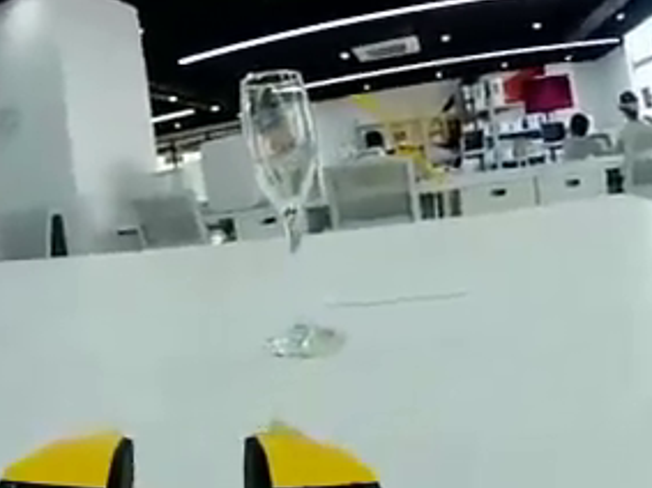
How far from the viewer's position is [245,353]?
397 mm

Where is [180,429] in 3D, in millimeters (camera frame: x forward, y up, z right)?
(265, -111, -79)

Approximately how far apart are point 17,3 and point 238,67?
8.283 feet

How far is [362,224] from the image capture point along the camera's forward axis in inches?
88.86

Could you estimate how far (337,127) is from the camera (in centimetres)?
484.6

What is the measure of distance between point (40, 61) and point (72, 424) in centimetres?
290.7

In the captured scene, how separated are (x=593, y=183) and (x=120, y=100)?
110.54 inches

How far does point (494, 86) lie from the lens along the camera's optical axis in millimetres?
4833

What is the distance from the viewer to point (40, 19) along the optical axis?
2.393 metres

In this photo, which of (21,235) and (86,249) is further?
(86,249)

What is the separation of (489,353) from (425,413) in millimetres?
92

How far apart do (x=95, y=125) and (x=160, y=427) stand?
110.43 inches

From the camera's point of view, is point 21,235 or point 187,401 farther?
point 21,235

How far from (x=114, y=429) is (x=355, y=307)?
0.951 ft

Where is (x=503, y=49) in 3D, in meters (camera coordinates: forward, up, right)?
(5.010, 2.081, 2.138)

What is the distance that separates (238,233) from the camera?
2408mm

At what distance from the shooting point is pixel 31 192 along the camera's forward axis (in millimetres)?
2536

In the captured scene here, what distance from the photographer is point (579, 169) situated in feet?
6.891

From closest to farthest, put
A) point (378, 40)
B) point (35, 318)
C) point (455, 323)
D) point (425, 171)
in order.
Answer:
1. point (455, 323)
2. point (35, 318)
3. point (425, 171)
4. point (378, 40)

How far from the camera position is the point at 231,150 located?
96.08 inches

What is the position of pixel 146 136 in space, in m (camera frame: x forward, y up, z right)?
(3.088, 0.728, -1.201)

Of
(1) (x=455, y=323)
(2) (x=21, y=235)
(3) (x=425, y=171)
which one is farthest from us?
(3) (x=425, y=171)

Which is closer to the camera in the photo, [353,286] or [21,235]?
[353,286]
